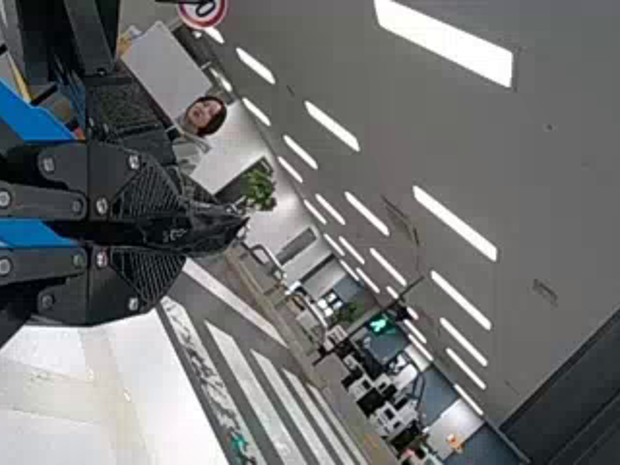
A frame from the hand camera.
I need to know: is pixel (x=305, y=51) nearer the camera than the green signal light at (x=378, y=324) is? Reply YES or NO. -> YES
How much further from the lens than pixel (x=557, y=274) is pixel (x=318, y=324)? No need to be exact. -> about 4.5 m
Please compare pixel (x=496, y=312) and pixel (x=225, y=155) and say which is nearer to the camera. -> pixel (x=496, y=312)
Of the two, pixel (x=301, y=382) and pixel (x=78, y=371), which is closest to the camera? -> pixel (x=78, y=371)
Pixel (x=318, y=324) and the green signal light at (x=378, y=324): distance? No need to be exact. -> about 1.2 m
